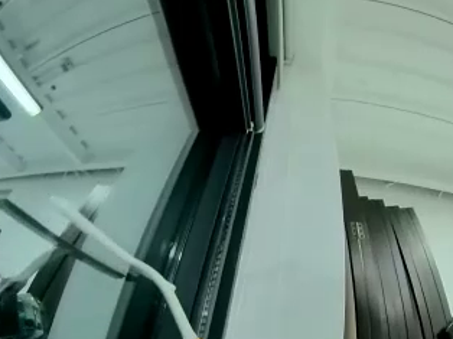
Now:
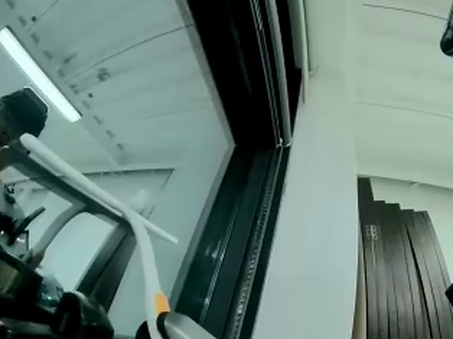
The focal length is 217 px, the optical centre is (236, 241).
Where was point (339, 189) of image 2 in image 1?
[319, 179]
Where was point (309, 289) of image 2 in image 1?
[289, 297]
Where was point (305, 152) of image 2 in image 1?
[279, 143]
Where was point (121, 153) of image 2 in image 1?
[85, 151]
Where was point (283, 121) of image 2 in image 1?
[255, 106]
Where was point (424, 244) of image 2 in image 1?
[412, 242]
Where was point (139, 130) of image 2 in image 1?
[103, 125]
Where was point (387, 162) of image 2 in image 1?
[362, 159]
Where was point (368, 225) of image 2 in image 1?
[354, 223]
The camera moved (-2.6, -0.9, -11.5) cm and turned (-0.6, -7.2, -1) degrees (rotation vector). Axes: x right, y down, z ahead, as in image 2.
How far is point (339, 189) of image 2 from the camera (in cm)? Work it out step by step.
Match in image 1: (319, 179)
Lens distortion: too large to triangulate
Estimated depth ≈ 65.7 cm
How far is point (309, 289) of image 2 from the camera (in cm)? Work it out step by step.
Match in image 1: (289, 297)
Lens distortion: small
Without the rotation = (289, 297) rotated by (0.6, 7.2, 1) degrees = (318, 298)
Shift in x = 318 - 309 = 9 px, too small to triangulate
Estimated depth ≈ 54.1 cm
